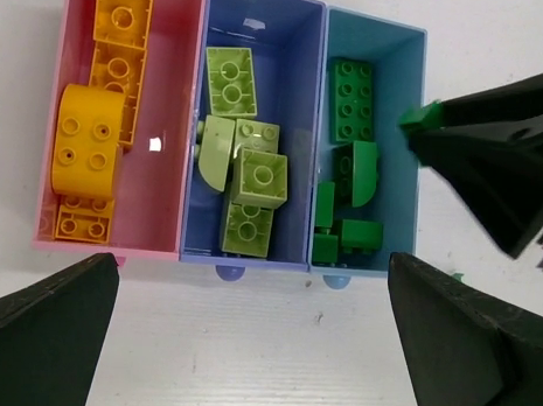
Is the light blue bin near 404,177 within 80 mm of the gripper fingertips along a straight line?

No.

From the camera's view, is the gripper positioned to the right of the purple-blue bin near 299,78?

No.

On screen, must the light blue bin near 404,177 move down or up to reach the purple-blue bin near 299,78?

Up.

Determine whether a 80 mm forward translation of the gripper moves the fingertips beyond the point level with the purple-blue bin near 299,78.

No.

